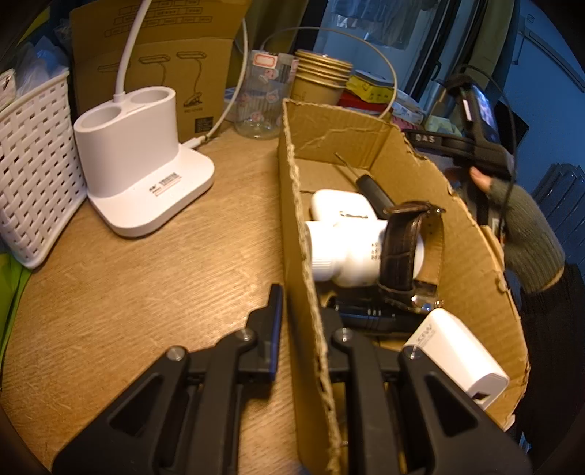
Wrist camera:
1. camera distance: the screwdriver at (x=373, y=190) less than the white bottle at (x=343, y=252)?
No
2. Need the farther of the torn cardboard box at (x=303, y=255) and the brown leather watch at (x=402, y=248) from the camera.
brown leather watch
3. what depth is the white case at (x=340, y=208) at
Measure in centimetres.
16.0
